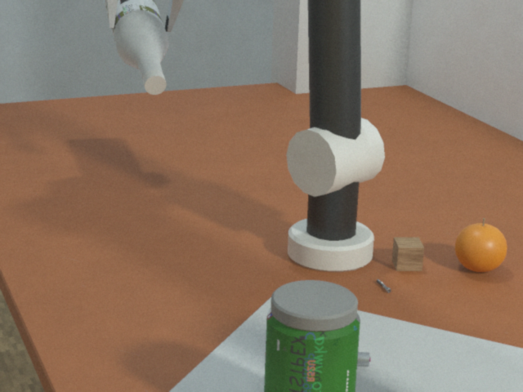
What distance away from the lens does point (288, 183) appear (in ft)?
5.372

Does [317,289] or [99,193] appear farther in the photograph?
[99,193]

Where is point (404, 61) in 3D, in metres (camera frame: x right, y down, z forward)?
(0.301, -0.282, 2.217)

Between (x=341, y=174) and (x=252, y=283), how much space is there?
17.2cm

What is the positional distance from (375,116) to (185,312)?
89.3 cm

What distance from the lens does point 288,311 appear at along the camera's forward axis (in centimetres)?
92.1

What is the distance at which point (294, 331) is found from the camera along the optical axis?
921mm

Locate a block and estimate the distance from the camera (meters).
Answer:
(408,254), 1.333 meters

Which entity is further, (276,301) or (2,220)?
(2,220)

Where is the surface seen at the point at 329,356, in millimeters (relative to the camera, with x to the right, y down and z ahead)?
(60, 140, 923)

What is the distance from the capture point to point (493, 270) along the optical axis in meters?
1.352

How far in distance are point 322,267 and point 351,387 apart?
1.249ft

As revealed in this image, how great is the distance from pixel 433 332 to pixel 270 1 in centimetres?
242.1

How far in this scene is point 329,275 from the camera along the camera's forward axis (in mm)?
1322

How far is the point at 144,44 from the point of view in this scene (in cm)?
149.5

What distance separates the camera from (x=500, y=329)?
1.200 meters

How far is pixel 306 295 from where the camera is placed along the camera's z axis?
3.122 feet
